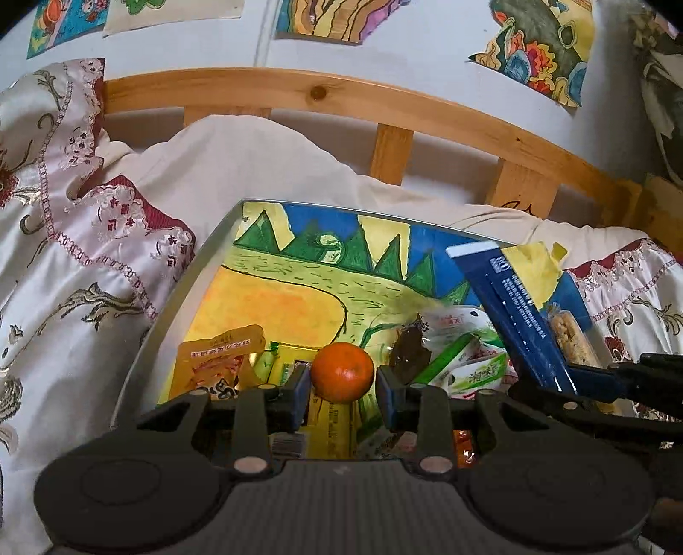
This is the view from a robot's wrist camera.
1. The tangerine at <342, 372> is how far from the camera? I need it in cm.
Depth: 14.6 centimeters.
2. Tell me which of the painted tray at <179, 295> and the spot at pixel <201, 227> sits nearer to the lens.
The painted tray at <179, 295> is the nearer one.
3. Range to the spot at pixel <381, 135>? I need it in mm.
It's roughly 367 millimeters from the lens.
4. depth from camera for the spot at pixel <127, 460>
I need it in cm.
The depth is 5.1 centimeters.
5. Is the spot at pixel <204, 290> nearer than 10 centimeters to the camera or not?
no
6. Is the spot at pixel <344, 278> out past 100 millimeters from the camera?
yes
